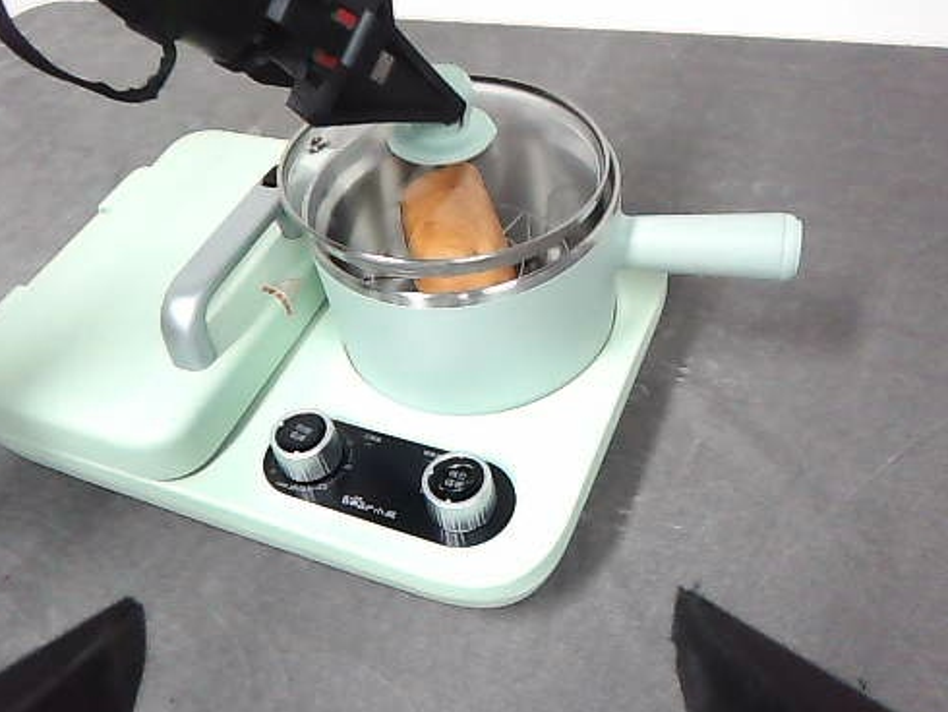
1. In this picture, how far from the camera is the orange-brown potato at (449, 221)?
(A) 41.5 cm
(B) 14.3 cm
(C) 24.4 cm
(A) 41.5 cm
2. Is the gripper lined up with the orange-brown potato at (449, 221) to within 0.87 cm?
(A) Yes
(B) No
(B) No
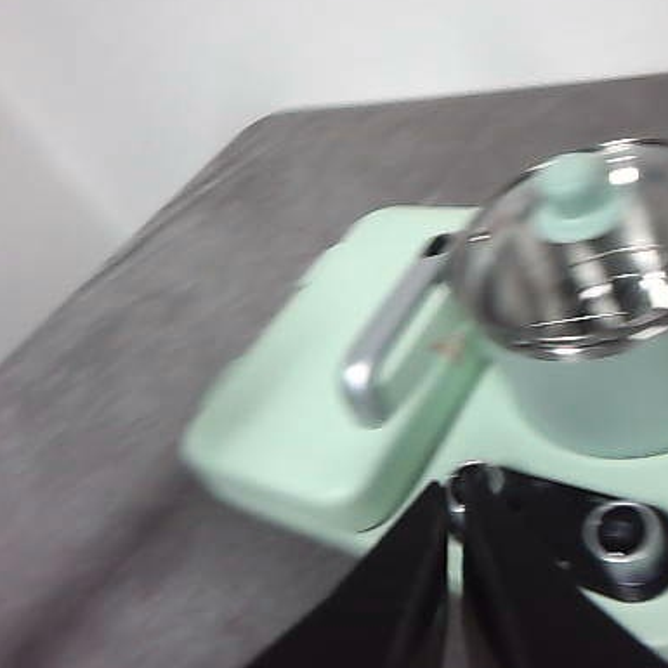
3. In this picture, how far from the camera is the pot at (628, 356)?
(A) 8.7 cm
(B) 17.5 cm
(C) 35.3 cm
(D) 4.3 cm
(C) 35.3 cm
